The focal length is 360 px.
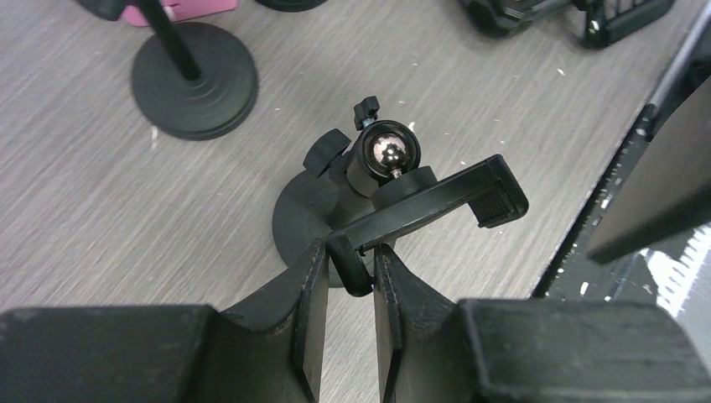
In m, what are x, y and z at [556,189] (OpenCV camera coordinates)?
(0.208, -0.014, 0.373)

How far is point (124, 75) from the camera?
0.334 metres

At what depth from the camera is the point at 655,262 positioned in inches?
14.62

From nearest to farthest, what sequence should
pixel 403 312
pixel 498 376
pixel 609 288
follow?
1. pixel 498 376
2. pixel 403 312
3. pixel 609 288

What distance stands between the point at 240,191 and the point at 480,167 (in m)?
0.252

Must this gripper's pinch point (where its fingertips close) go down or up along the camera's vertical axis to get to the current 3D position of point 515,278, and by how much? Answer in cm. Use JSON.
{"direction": "down", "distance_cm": 5.6}

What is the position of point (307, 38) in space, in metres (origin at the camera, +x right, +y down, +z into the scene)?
(-0.048, -0.165, 0.363)

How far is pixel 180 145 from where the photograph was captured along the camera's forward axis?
332 millimetres

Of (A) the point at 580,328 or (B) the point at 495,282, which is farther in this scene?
(B) the point at 495,282

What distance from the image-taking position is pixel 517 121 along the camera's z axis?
1.243 feet

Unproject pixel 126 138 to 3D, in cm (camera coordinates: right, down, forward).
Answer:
(-20.8, -5.8, 32.6)

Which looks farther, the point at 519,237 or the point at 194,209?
the point at 519,237

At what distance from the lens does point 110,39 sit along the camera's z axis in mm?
338

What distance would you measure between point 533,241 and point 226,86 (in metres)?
0.330

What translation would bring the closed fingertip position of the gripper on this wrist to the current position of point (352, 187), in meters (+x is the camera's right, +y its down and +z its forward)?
(0.002, -0.025, 0.022)

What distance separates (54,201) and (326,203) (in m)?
0.235

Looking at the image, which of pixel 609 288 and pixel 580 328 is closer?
pixel 580 328

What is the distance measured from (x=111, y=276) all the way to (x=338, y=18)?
323 millimetres

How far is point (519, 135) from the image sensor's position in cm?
37.7

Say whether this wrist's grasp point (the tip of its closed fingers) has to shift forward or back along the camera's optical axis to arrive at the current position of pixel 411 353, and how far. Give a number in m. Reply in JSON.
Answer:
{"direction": "back", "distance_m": 0.089}

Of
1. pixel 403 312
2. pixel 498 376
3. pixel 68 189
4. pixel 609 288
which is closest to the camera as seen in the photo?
pixel 498 376

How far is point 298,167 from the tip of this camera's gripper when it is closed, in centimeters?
20.6

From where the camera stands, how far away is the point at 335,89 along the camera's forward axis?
0.359m

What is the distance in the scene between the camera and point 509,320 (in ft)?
0.109

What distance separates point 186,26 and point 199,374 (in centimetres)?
37.6

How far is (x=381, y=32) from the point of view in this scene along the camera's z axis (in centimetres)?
37.4

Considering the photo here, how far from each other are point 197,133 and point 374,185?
23.5 cm
